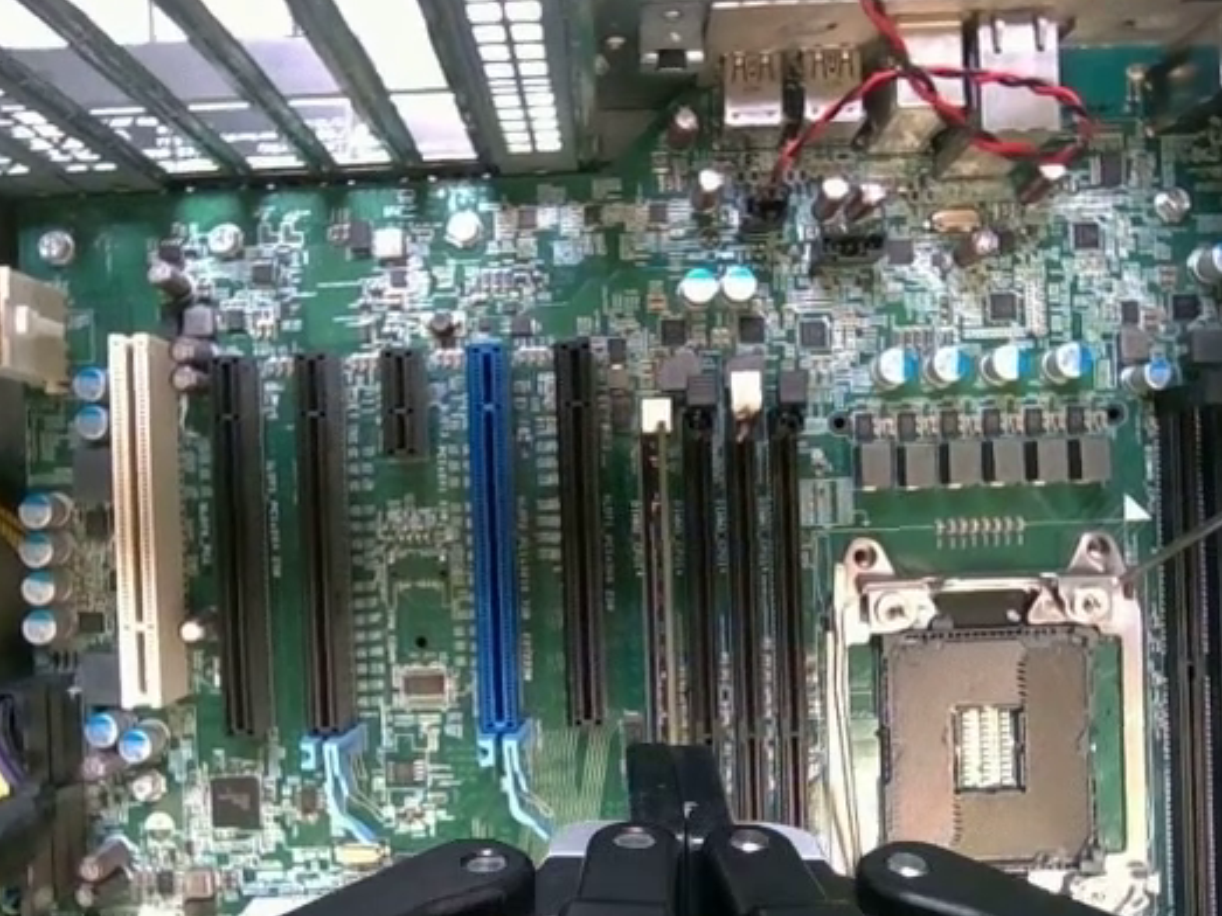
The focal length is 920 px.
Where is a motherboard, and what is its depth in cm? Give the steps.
Pixel: (447, 491)
Edges: (28, 537), (1176, 485)
Span in pixels = √((1176 − 28)² + (537 − 485)²) = 1149 px
Physical span ≈ 27.4 cm
Distance from the camera = focal length × physical span ÷ span in pixels = 920 × 27.4 ÷ 1149 = 21.9 cm
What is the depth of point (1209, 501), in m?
0.22
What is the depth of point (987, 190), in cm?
22.1
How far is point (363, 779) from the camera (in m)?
0.22
